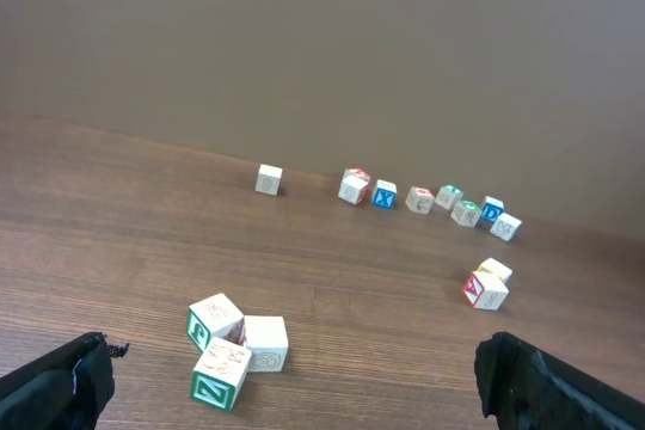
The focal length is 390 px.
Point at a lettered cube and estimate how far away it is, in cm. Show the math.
Pixel: (485, 292)
Endpoints: (473, 307), (495, 276)
Apparent size = sqrt((495 - 473)^2 + (307 - 276)^2) = 38 px
Physical size ≈ 4.2 cm
Distance = focal length * physical size / apparent size = 390 * 4.2 / 38 = 43.1 cm
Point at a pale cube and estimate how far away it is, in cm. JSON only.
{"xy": [270, 173], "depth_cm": 51.8}
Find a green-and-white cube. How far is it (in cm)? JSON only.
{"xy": [450, 195], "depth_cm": 62.3}
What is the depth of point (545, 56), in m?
0.554
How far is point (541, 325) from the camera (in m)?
0.427
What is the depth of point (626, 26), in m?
0.536
